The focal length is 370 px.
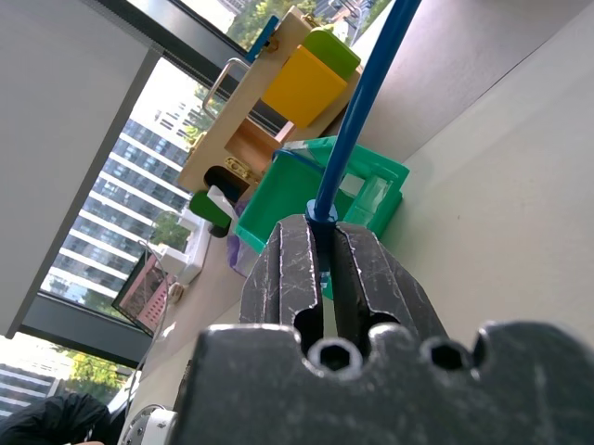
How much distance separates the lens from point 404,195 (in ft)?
1.025

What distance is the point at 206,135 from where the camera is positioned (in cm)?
44.2

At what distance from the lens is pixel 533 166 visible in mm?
222

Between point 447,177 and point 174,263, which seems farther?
point 174,263

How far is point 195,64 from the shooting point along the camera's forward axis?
840 mm

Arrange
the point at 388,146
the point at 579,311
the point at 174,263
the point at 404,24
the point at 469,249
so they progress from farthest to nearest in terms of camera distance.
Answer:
1. the point at 174,263
2. the point at 388,146
3. the point at 469,249
4. the point at 579,311
5. the point at 404,24

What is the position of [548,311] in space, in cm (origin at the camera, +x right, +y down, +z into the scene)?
(12.7, 4.4, 17.9)

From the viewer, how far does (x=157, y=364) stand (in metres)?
0.698

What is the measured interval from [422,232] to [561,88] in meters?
0.127

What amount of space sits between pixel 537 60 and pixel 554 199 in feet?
0.391

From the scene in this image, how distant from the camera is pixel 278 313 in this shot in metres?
0.062

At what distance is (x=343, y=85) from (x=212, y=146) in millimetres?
175

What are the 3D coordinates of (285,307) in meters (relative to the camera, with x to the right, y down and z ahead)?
(-0.001, 0.015, 0.062)

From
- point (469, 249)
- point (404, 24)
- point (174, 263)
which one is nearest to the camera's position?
point (404, 24)

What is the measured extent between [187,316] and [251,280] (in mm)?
649

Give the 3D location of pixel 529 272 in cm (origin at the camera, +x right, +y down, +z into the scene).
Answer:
(12.8, 2.7, 19.6)

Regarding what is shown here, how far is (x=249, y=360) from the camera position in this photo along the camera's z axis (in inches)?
1.95

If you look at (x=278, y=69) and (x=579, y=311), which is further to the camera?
(x=278, y=69)

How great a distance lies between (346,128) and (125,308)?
0.851 m

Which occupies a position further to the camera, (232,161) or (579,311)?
(232,161)

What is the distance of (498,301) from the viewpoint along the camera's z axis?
0.201 metres

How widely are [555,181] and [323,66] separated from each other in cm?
30.1

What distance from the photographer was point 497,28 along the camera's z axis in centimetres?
32.0
